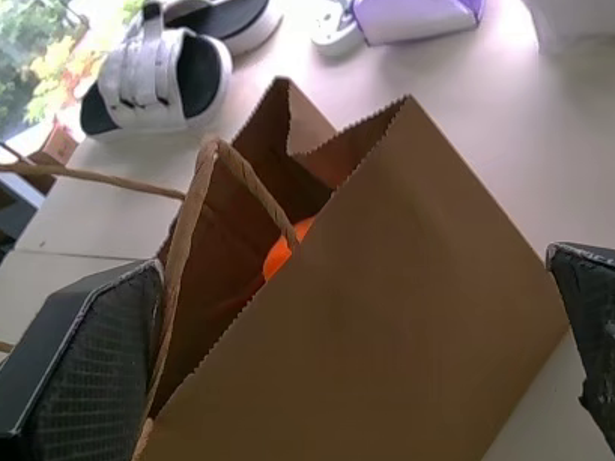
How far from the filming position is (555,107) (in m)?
0.350

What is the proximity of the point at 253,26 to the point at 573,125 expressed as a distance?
394 mm

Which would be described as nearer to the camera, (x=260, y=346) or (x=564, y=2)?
(x=260, y=346)

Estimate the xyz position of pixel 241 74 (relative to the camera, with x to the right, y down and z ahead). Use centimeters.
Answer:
(-6.9, -16.5, 62.4)

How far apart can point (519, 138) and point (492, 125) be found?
0.083 feet

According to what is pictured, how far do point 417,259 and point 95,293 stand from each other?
0.147 metres

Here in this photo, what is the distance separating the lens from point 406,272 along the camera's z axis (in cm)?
20.8

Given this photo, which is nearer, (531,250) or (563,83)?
(531,250)

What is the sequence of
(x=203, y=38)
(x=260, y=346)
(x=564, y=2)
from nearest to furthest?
(x=260, y=346) < (x=564, y=2) < (x=203, y=38)

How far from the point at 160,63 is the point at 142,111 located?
58 mm

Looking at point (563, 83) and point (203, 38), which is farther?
point (203, 38)

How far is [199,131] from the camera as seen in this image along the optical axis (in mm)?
611

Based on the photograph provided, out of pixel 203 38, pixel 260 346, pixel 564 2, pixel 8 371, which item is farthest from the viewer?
pixel 203 38

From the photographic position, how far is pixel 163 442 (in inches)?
6.97

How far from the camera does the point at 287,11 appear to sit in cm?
64.0

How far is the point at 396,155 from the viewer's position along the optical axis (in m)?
0.194

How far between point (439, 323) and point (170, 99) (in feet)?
1.471

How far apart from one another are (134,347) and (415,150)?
133 millimetres

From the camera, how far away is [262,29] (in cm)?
63.1

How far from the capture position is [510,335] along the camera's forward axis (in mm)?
246

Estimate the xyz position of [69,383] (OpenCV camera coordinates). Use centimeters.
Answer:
(-2.7, 1.7, 6.7)

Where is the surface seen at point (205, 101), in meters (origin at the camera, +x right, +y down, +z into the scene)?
(-0.102, -0.129, 0.591)

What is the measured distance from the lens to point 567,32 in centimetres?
35.6
